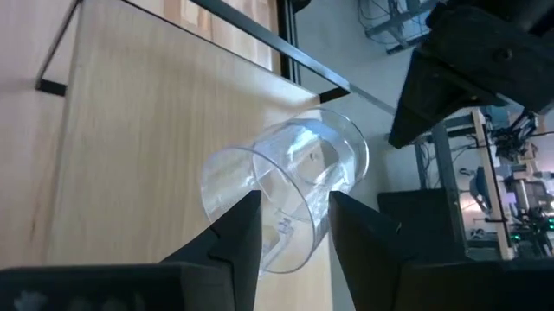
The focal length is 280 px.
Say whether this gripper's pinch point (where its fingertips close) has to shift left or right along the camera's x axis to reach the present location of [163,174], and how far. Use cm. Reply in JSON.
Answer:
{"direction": "left", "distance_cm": 7.1}

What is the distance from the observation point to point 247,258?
72mm

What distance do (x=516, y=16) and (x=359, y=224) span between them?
0.151 metres

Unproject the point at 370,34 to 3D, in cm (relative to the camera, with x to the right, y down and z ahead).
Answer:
(102.1, -128.0, 302.5)

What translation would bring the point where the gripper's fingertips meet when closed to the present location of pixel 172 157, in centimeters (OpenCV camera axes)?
(-6.8, -1.6, 4.7)

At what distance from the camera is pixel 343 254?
0.306 ft

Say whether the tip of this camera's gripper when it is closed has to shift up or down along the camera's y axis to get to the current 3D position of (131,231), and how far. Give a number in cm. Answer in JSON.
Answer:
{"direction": "down", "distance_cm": 1.9}

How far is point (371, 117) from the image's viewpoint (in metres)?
2.739

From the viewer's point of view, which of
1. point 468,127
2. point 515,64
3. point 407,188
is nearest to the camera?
point 515,64

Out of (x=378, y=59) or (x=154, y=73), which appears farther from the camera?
(x=378, y=59)

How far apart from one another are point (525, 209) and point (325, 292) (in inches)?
118.57

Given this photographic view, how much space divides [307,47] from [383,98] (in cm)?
130.9

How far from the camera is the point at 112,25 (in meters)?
0.145

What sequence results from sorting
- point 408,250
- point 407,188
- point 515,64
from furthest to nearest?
point 407,188, point 515,64, point 408,250

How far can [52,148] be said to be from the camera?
0.772 ft

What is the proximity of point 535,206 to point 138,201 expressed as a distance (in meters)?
3.229

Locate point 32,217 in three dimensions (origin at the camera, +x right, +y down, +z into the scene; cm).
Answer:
(-19.1, 5.0, 21.9)

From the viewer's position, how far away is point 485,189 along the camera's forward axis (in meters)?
2.391

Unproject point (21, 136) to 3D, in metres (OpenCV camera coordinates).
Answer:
(-0.203, -0.013, 0.222)

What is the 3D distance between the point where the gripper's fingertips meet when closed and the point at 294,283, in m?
0.124

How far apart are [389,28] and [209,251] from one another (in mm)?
3524

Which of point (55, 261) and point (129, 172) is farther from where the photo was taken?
point (129, 172)

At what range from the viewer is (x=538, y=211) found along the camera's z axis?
2.353 metres

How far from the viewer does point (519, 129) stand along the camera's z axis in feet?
7.846

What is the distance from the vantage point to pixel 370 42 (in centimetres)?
309.9

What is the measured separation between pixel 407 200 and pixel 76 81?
8.386ft

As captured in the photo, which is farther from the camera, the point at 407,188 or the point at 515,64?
the point at 407,188
